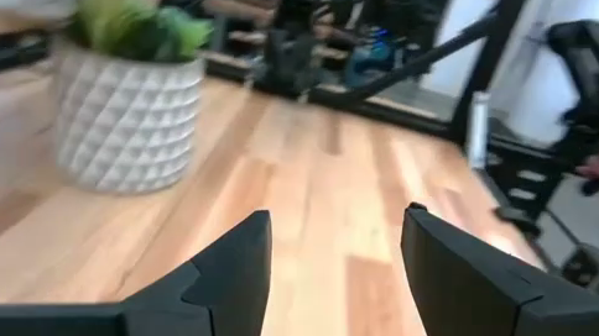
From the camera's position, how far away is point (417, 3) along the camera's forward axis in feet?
6.391

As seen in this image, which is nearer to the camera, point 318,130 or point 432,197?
point 432,197

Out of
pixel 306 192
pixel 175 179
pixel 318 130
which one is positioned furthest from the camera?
pixel 318 130

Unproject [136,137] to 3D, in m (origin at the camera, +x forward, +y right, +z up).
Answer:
(0.351, -0.144, 0.027)

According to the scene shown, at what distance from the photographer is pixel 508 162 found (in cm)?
80.1

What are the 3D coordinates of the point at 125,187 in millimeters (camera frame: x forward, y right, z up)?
(370, -161, -18)

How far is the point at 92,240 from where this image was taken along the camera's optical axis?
0.312 meters

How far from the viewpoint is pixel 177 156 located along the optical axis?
15.38 inches

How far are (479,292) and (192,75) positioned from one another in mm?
340

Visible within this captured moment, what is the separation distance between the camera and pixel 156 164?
0.376 metres

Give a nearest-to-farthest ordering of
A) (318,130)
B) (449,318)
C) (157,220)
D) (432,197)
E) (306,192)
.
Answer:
(449,318), (157,220), (306,192), (432,197), (318,130)

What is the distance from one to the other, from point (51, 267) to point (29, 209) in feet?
0.244

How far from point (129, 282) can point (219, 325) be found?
0.838 ft

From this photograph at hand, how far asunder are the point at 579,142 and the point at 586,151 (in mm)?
20

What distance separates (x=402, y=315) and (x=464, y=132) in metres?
0.536

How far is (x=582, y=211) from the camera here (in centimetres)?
312.8

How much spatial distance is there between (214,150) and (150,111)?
0.164 meters

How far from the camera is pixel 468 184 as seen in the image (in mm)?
612

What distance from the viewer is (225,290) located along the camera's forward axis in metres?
0.065

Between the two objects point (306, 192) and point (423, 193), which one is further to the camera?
point (423, 193)

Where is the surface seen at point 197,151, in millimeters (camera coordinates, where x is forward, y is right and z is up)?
(490, -125, 21)

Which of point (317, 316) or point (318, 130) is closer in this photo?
point (317, 316)

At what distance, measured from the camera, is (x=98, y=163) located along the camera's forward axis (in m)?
0.355
